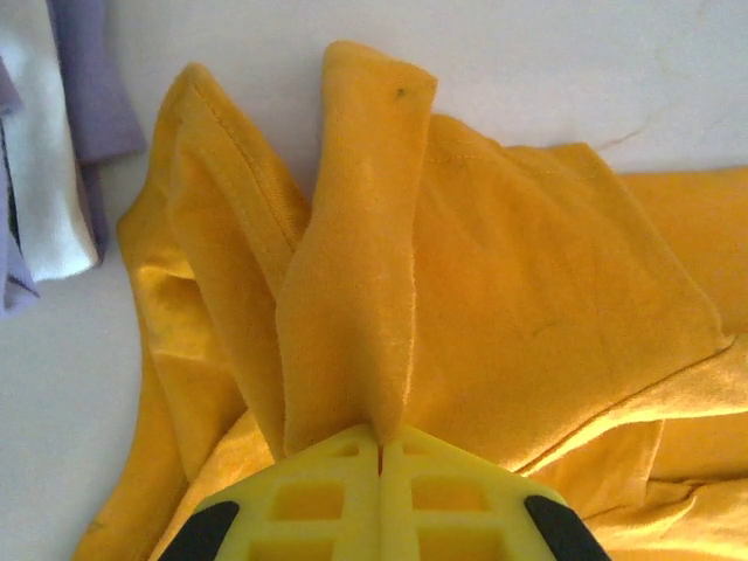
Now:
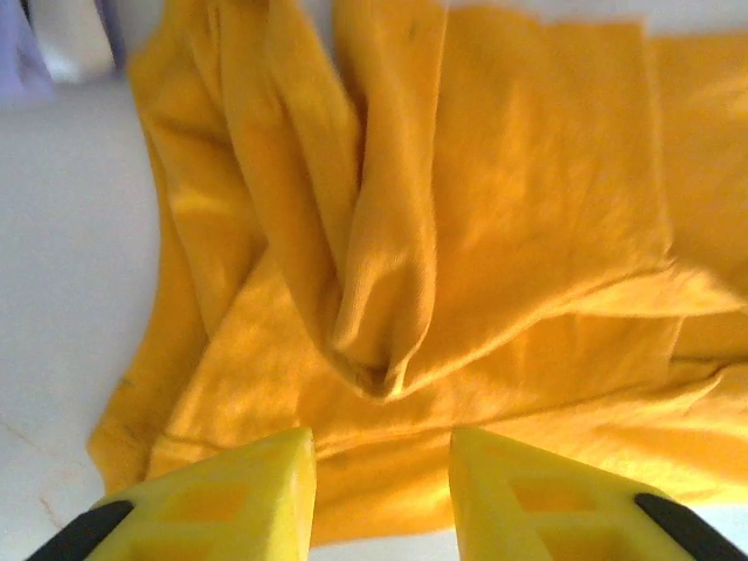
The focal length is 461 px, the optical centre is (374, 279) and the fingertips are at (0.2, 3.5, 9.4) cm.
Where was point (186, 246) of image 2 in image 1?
[166, 389]
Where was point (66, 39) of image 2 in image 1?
[50, 245]
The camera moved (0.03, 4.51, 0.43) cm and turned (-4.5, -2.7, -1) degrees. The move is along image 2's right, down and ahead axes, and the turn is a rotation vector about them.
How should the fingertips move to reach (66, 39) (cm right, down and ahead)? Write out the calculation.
Same point in image 1: (50, 245)
Lens distortion: small
Corrected for the turn = (50, 245) rotated by (4.5, 2.7, 1) degrees = (80, 205)
Shift in y = 205 - 39 = 166 px
Pixels from centre = 205 - 279 = -74 px
Depth = (focal length × move down - pixels from centre × move ahead) / shift = (461 × 4.51 - (-74) × 0.43) / 166 = (2079.11 - (-31.82)) / 166 = 2110.93 / 166 = 12.7 cm
Right of the camera = (x - centre x) × depth / focal length = (66 - 374) × 12.7 / 461 = -8.5 cm
Down from the camera = (y - centre y) × depth / focal length = (39 - 279) × 12.7 / 461 = -6.6 cm
From the fingertips = (right, down, depth) - fingertips = (-8.5, -6.6, 12.7) - (0.2, 3.5, 9.4) = (-8.7, -10.1, 3.3) cm
Between the fingers? no
